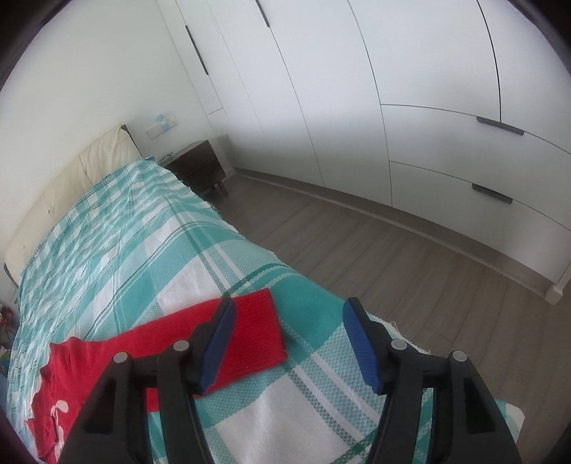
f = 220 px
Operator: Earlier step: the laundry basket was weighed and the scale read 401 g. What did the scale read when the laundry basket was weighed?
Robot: The scale read 401 g.
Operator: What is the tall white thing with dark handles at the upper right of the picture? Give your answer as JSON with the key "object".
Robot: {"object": "wardrobe"}
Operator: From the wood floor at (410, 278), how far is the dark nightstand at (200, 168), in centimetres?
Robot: 140.7 centimeters.
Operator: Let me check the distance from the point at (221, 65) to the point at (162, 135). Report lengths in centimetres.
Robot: 76.1 centimeters.
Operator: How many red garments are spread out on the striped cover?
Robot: Just one
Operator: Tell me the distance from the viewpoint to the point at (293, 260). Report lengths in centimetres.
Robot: 91.4 centimeters.
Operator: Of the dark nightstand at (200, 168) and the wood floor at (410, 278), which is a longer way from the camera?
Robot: The dark nightstand.
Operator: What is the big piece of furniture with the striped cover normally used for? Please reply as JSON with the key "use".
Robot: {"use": "sleeping"}
